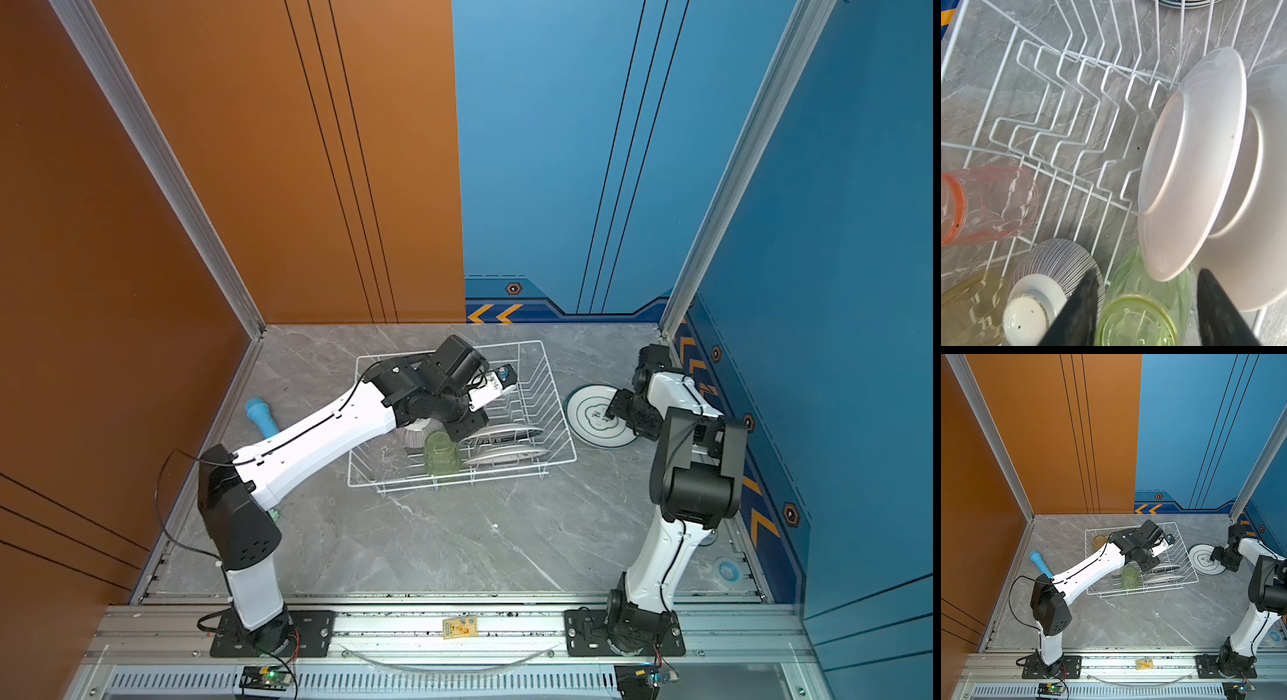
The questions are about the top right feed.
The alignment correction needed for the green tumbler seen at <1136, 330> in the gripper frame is 0in to the left and 4in down.
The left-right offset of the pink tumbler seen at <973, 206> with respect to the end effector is 6in to the left.
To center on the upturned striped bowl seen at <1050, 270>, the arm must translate left.
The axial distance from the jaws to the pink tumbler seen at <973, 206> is 5in.
